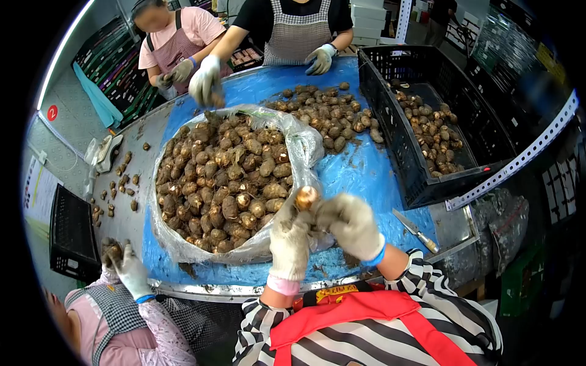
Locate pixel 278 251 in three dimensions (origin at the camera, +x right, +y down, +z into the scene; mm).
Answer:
(-45, 108, 288)

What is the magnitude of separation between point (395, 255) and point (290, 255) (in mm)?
181

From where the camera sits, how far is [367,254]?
0.902ft

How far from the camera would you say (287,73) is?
869 millimetres

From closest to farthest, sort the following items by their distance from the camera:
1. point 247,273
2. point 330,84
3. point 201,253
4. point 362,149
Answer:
point 201,253 < point 247,273 < point 362,149 < point 330,84

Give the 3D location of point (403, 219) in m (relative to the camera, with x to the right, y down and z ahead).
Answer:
(0.307, 0.109, 0.523)

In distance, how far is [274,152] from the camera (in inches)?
18.09

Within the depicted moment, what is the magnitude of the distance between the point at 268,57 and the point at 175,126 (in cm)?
63.9

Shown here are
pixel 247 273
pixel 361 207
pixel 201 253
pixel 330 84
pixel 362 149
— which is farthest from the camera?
pixel 330 84

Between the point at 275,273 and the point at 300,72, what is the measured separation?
3.113 feet

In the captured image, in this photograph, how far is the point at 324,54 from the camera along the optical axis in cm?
58.7

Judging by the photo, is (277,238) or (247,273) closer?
(277,238)

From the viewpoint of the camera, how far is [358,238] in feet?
0.861

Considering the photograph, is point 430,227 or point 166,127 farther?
point 166,127

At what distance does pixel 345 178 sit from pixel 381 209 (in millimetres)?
156

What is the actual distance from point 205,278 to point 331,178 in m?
0.536

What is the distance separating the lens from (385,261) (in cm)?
27.9

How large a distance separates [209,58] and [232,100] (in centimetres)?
42.9

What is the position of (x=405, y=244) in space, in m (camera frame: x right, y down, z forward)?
(0.304, 0.183, 0.495)

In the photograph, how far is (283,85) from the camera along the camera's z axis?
2.724ft

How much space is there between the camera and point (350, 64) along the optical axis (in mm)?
861

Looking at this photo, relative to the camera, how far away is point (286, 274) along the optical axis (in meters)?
0.277
